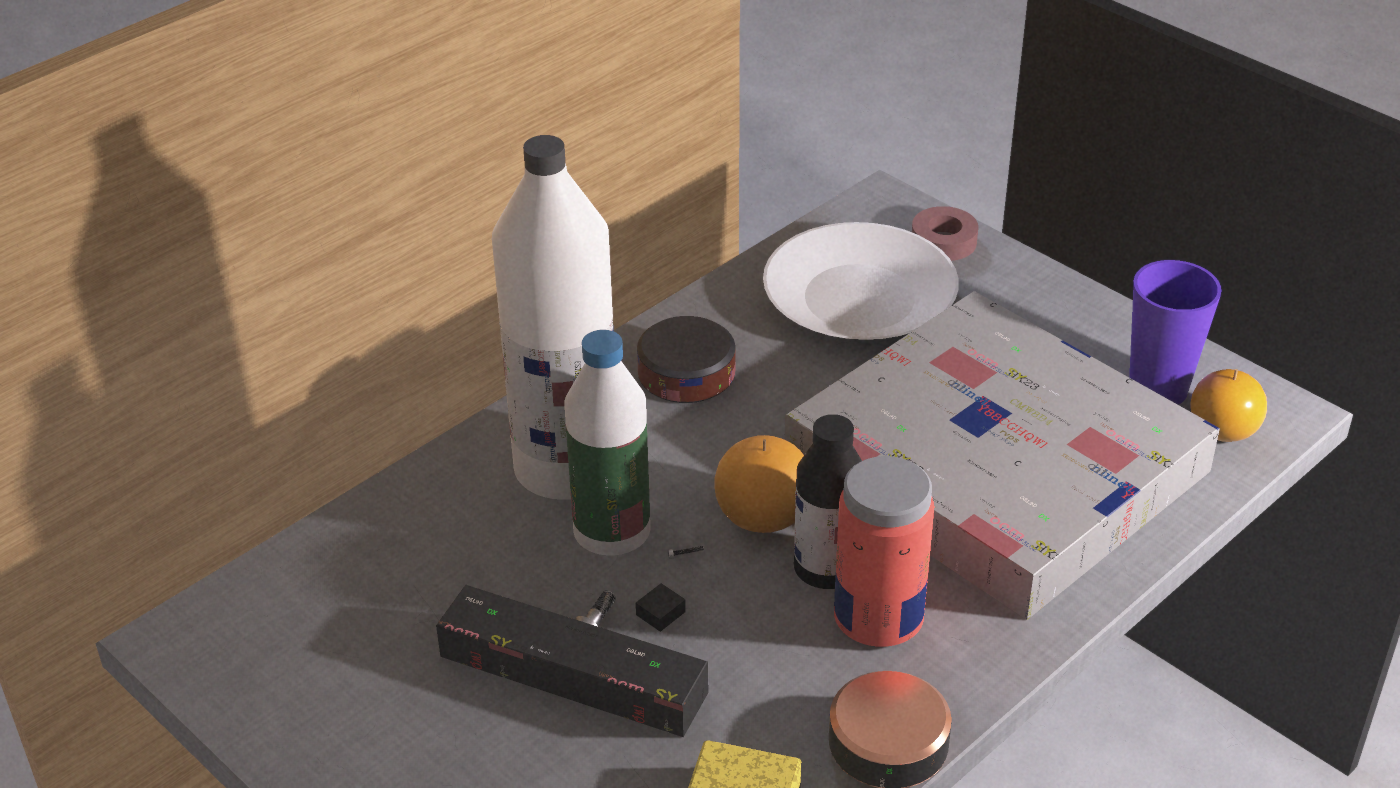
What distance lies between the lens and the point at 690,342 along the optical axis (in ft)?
5.542

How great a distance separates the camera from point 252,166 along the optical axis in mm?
1644

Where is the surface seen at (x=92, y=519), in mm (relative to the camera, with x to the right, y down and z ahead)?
(-526, 109, 1697)

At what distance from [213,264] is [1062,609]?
0.761 m

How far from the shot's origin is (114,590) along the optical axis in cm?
175.5

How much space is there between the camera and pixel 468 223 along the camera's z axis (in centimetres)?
186.7

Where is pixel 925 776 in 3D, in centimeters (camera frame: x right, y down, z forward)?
(15.7, 26.5, 136.0)

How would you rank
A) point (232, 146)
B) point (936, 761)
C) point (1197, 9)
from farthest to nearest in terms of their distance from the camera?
point (1197, 9)
point (232, 146)
point (936, 761)

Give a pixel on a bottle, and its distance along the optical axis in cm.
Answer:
(821, 499), 145.2 cm

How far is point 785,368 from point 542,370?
288 mm

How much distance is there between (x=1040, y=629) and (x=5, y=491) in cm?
84.6

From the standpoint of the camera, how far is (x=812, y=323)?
1.743 meters

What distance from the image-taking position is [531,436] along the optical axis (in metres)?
1.555

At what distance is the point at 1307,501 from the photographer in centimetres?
207.3

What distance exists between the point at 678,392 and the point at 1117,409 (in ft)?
1.201

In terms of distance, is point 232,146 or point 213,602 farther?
point 232,146

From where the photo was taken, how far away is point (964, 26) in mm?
3526

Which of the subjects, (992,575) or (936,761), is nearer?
(936,761)
